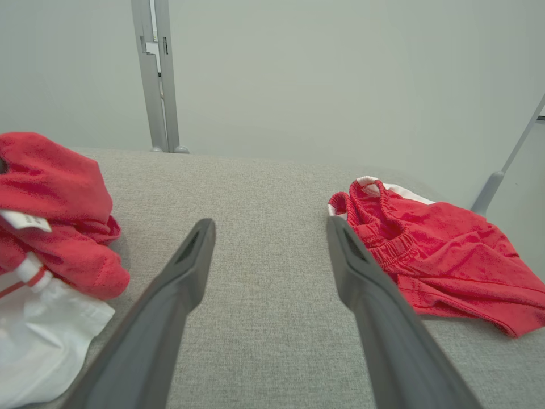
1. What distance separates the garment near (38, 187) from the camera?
approx. 135 millimetres
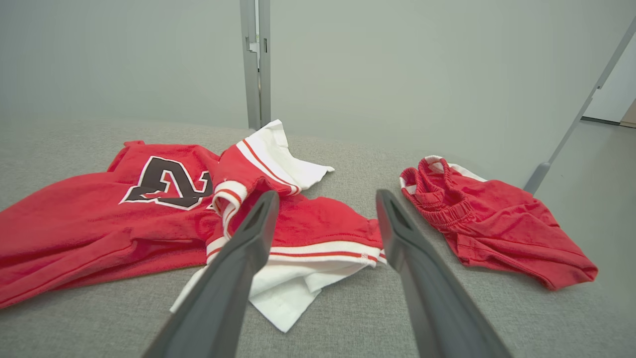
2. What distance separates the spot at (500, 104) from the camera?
approx. 716 millimetres
